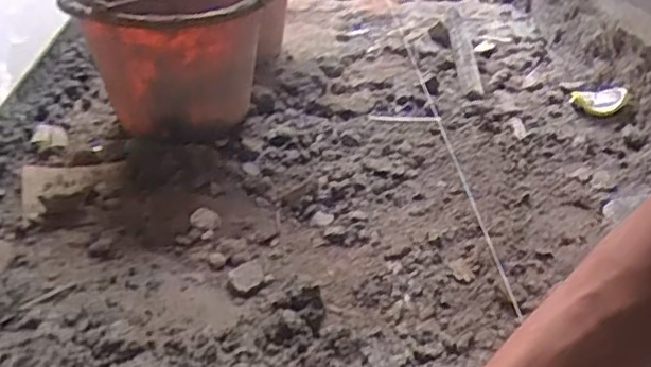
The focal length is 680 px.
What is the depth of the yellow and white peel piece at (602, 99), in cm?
109.8
